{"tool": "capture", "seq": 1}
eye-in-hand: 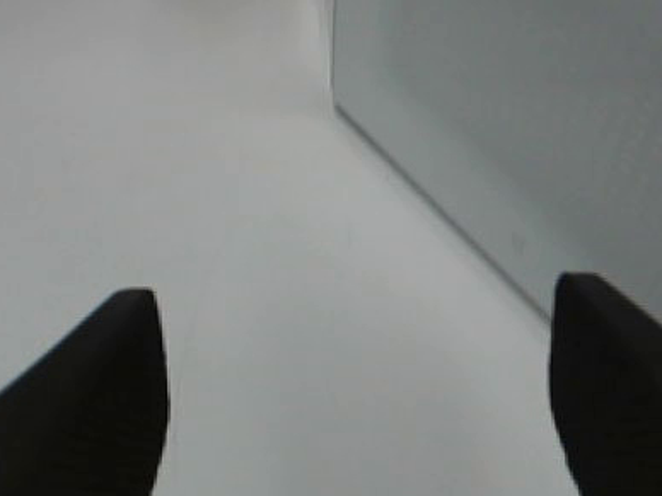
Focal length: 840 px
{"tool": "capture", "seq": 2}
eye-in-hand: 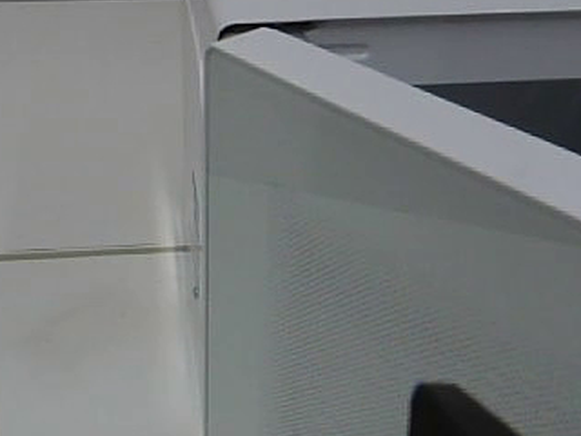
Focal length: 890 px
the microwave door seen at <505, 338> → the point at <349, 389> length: 8.0 cm.
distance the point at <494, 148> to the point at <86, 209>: 48.2 cm.
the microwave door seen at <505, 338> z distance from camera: 26.5 cm.
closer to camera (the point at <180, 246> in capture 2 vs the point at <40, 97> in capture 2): The point at <180, 246> in capture 2.
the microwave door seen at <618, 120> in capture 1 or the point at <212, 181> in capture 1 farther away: The point at <212, 181> in capture 1.
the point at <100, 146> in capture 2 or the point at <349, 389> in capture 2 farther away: The point at <100, 146> in capture 2.
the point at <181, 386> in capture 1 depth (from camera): 41.1 cm.
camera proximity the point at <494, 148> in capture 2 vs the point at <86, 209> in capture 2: The point at <494, 148> in capture 2.
